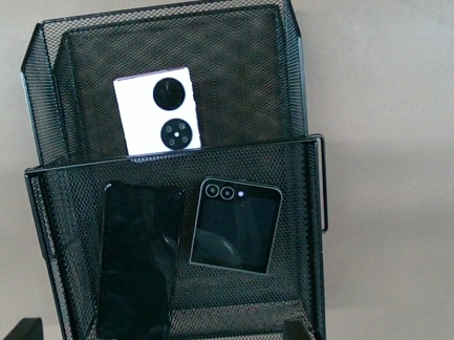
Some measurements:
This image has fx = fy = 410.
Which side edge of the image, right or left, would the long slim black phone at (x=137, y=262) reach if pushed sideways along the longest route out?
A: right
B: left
A: right
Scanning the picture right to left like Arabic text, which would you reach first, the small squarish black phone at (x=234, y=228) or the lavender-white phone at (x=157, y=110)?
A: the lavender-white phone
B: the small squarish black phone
B: the small squarish black phone
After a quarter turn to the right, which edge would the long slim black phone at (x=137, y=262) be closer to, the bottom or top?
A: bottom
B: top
B: top
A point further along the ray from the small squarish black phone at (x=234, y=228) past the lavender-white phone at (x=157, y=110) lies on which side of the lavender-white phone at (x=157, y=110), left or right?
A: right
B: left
B: left
